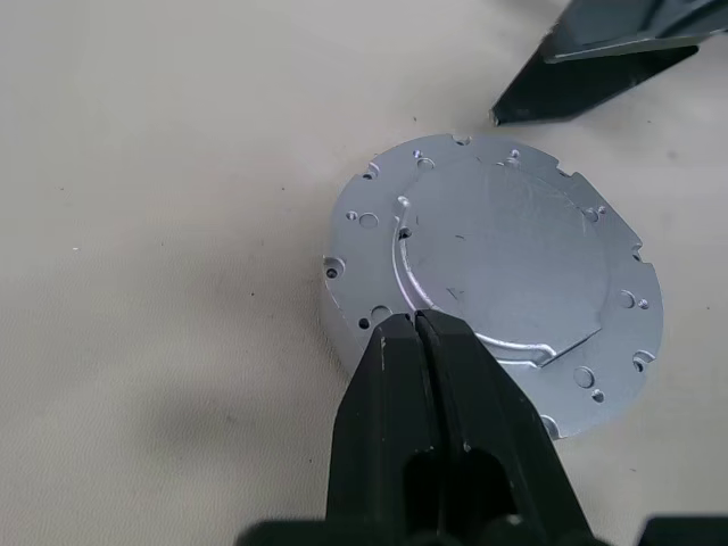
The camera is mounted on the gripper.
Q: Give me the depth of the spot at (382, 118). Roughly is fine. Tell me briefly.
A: About 17 cm.
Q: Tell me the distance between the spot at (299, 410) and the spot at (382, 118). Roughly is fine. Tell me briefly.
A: Somewhere around 11 cm.
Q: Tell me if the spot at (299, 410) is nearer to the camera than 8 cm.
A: no
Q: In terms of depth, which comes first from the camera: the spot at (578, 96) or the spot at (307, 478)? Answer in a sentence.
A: That's the spot at (307, 478).
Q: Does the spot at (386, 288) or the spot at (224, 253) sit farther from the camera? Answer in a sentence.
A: I think the spot at (224, 253).
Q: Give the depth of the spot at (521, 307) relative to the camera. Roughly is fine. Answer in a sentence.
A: It's about 12 cm away.
